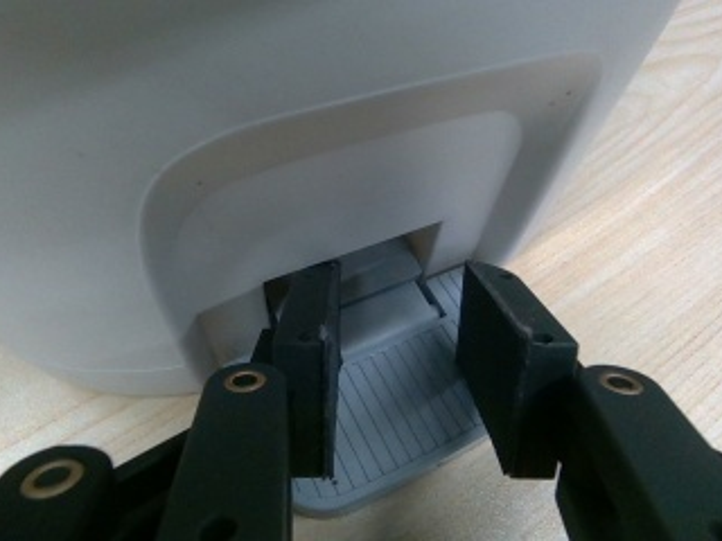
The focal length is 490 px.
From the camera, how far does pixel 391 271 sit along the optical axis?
11.1 centimetres

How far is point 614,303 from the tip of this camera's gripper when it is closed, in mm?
65

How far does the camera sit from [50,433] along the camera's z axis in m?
0.11

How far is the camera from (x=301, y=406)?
7.1 cm

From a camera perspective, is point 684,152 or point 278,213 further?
point 684,152

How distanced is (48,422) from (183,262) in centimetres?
6.6

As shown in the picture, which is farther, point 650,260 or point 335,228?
point 650,260

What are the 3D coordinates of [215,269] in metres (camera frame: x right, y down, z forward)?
(-0.024, 0.000, 0.079)

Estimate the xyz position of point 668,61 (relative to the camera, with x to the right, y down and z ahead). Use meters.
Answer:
(0.135, -0.091, 0.213)

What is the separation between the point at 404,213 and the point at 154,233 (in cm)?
4.7

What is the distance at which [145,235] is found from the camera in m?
0.06

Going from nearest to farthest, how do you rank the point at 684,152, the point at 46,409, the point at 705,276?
the point at 46,409 < the point at 705,276 < the point at 684,152

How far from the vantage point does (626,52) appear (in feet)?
0.25

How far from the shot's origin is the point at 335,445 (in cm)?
8.1

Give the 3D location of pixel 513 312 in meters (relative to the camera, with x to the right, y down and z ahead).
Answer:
(0.024, 0.006, 0.076)

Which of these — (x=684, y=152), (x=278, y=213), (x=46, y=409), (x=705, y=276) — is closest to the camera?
(x=278, y=213)

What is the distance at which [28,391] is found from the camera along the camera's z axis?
0.367 ft

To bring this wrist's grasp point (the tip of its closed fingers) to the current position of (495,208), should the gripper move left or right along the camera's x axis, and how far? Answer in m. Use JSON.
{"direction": "right", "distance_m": 0.021}

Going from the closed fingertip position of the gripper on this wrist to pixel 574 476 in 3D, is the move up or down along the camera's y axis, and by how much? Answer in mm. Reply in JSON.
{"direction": "down", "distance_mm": 20}

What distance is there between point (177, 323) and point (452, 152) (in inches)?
2.15

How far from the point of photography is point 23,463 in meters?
0.05

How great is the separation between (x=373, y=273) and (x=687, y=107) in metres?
0.17

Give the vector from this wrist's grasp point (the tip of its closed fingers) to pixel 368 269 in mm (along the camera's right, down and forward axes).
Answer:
(-7, -8, -3)

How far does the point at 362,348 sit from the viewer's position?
99 millimetres

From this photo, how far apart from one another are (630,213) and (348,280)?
104 mm

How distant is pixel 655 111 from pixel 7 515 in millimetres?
224

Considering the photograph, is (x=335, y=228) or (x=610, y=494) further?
(x=335, y=228)
